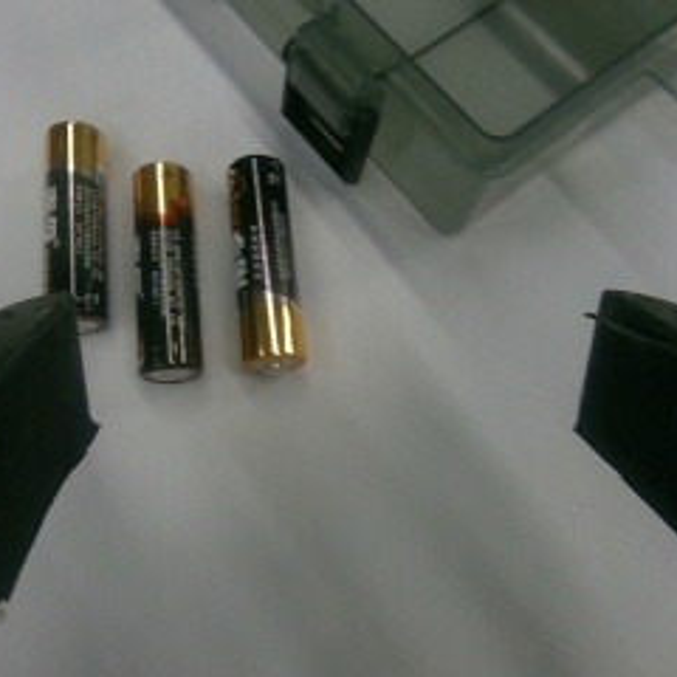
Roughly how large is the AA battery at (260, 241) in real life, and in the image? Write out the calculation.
Actual size: about 5.0 cm
Opposite edges: (250, 156), (276, 371)
Size in the image = sqrt((276 - 250)^2 + (371 - 156)^2) = 217 px
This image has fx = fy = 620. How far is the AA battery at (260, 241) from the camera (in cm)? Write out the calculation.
Distance from the camera = focal length * actual size / size in the image = 620 * 5.0 / 217 = 14.3 cm
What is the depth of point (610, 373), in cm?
9.0
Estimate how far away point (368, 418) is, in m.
0.134
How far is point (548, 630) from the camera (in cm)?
12.0
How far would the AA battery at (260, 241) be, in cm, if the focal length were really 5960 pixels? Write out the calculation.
Distance from the camera = focal length * actual size / size in the image = 5960 * 5.0 / 217 = 137.3 cm
